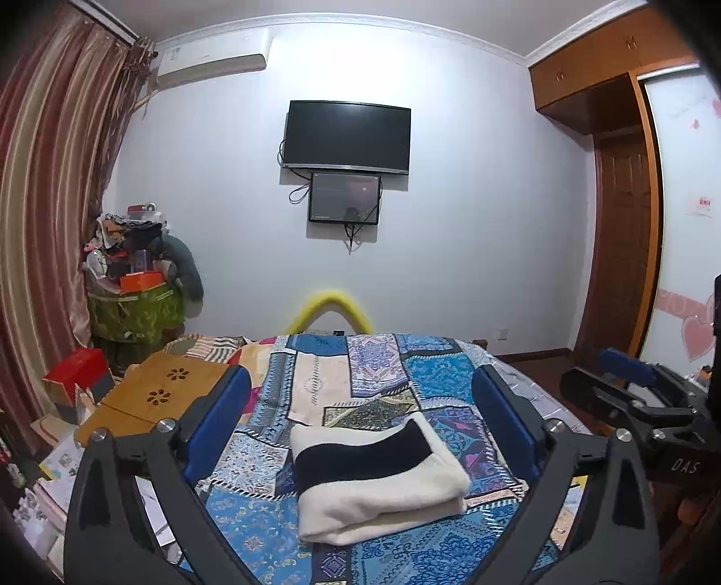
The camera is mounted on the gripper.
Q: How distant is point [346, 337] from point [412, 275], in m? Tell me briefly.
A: The actual distance between point [412, 275] and point [346, 337] is close to 0.87 m.
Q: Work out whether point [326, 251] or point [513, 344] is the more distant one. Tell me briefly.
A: Of point [326, 251] and point [513, 344], the one sitting further away is point [513, 344].
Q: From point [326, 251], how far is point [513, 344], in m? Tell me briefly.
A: Measured in 3D, the distance from point [326, 251] to point [513, 344] is 1.60 m.
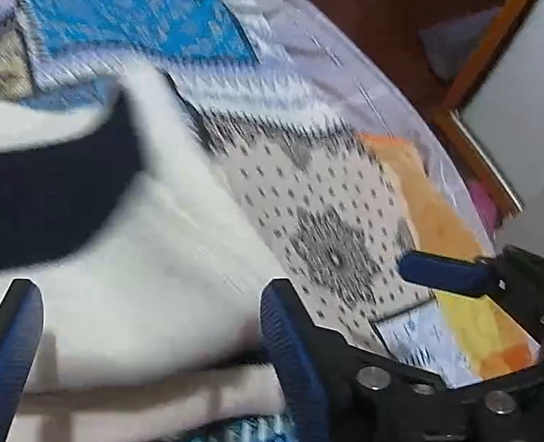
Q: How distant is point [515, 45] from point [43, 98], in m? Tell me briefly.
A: The actual distance between point [43, 98] and point [515, 45] is close to 1.30 m.
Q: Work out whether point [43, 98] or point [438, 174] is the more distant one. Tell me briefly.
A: Of point [43, 98] and point [438, 174], the one sitting further away is point [438, 174].
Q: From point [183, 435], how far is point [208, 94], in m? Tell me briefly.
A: Measured in 3D, the distance from point [183, 435] to point [208, 94] is 0.32 m.
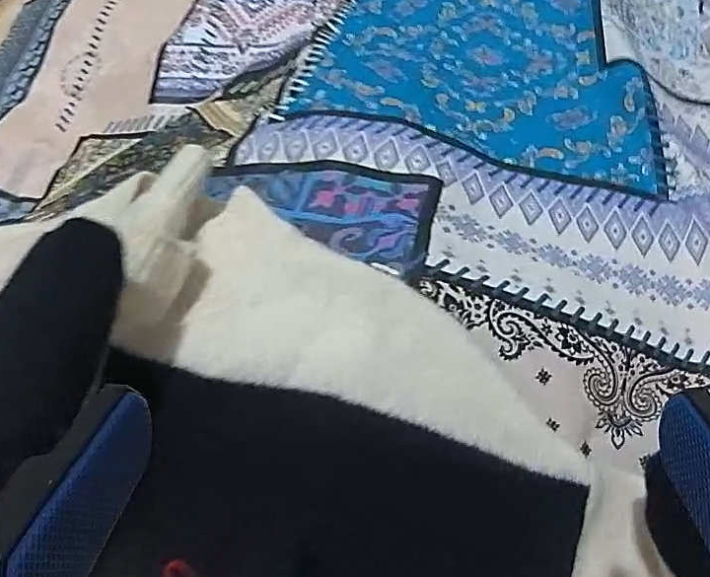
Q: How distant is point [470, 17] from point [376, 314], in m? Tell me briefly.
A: The actual distance between point [376, 314] and point [470, 17] is close to 0.34 m.
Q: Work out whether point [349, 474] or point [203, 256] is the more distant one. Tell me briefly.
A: Of point [349, 474] and point [203, 256], the one sitting further away is point [203, 256].
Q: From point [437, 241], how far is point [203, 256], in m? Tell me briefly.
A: Measured in 3D, the distance from point [437, 241] to point [203, 256] is 0.11 m.
